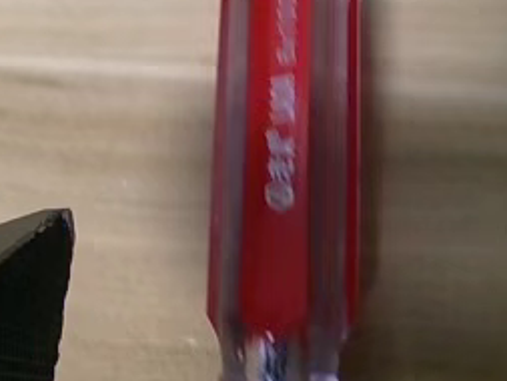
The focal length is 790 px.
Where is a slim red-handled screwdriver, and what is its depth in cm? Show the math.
Position in the image: (287, 113)
Endpoints: (209, 286), (357, 289)
Size in the image = √((357 − 209)² + (289 − 286)²) = 148 px
True size ≈ 2.4 cm
Distance = focal length × true size / size in the image = 790 × 2.4 / 148 = 12.8 cm
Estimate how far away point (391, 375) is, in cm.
13.0
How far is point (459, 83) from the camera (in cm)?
14.1
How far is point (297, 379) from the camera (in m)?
0.12
